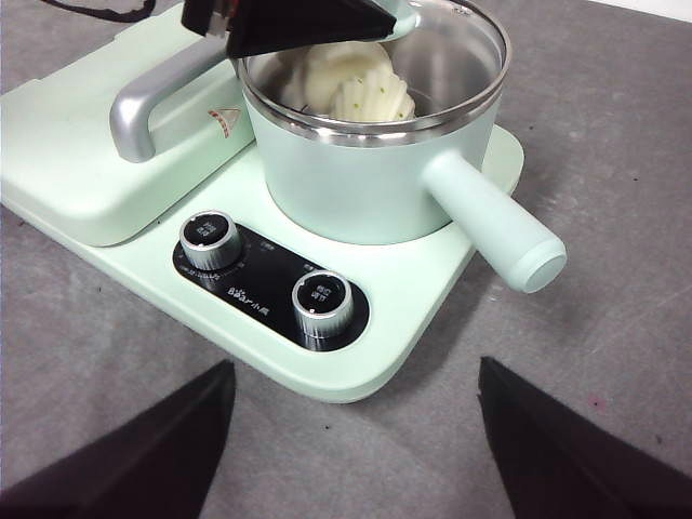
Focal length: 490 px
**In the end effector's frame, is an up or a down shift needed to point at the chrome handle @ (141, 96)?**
Up.

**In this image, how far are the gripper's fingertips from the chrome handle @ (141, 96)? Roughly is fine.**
Around 25 cm.

